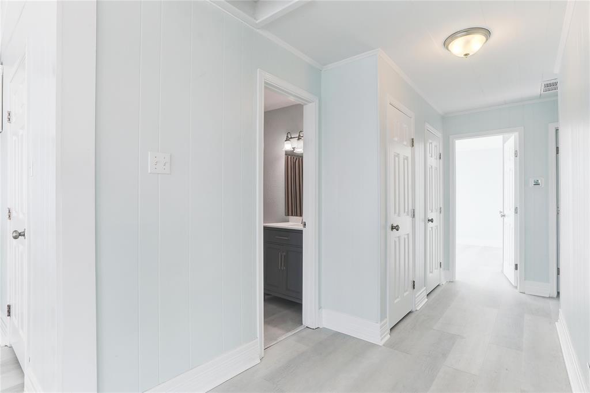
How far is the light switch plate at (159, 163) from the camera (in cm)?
163.8
